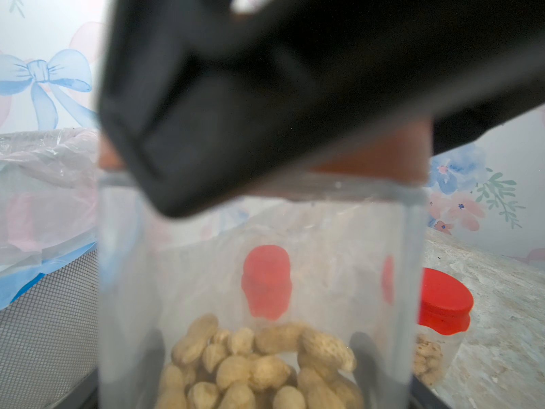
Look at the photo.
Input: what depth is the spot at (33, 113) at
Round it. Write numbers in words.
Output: Thirty-five centimetres
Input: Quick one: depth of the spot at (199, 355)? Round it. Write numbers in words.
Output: Ten centimetres
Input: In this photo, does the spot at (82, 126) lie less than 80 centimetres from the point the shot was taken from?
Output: Yes
